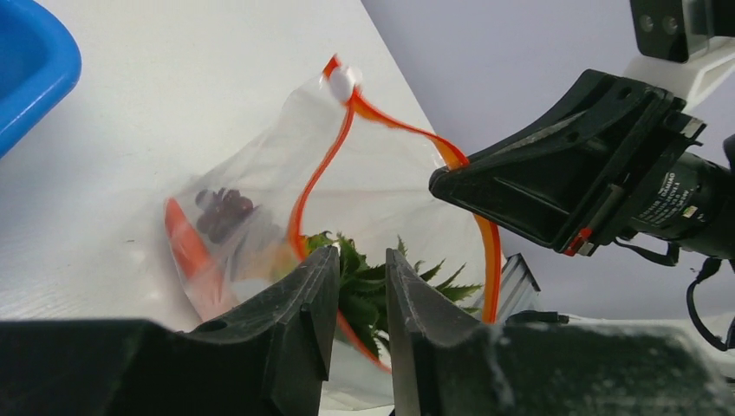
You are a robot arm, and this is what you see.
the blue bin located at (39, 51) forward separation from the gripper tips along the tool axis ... 0.144 m
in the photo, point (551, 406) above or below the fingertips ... below
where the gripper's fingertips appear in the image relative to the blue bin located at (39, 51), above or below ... below
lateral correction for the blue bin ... 0.208 m to the left
